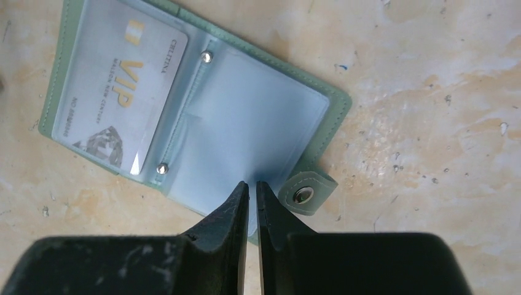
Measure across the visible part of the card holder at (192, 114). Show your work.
Physical size ≈ 18.4 cm
Opposite edges: (58, 45), (336, 184)
Size in pixels = √((336 − 58)² + (184 − 45)²) = 311 px
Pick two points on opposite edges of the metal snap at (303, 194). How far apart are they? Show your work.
Physical size ≈ 1.2 cm
Opposite edges: (294, 201), (313, 189)
Size in pixels = √((313 − 294)² + (201 − 189)²) = 22 px
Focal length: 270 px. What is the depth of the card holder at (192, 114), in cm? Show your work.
Depth = focal length × physical size / size in pixels = 270 × 18.4 / 311 = 16.0 cm
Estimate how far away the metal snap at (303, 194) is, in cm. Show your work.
Depth = focal length × physical size / size in pixels = 270 × 1.2 / 22 = 14.7 cm
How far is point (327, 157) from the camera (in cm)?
14.8
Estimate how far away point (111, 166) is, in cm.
16.1
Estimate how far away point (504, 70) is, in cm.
12.3
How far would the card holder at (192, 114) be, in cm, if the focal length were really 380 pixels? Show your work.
Depth = focal length × physical size / size in pixels = 380 × 18.4 / 311 = 22.5 cm
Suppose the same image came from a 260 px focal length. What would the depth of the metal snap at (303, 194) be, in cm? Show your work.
Depth = focal length × physical size / size in pixels = 260 × 1.2 / 22 = 14.2 cm
